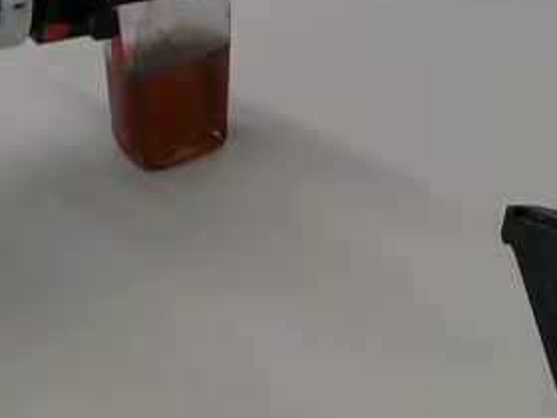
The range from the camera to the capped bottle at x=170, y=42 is 0.360 m.
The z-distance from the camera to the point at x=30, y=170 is 0.386 m.
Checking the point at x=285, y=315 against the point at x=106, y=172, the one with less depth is the point at x=285, y=315.
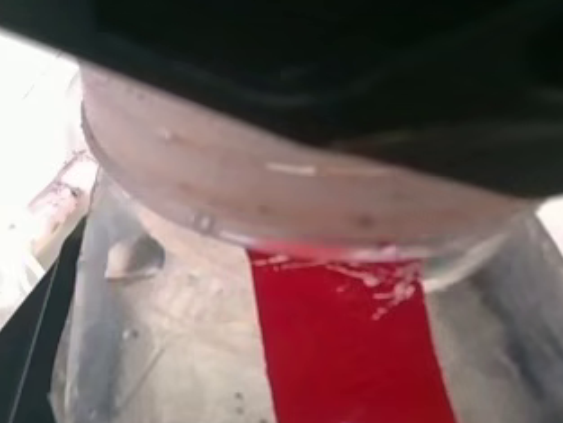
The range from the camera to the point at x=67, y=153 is 0.342 m.
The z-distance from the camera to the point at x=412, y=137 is 0.063 m.
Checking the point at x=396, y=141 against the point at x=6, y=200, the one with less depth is the point at x=396, y=141.
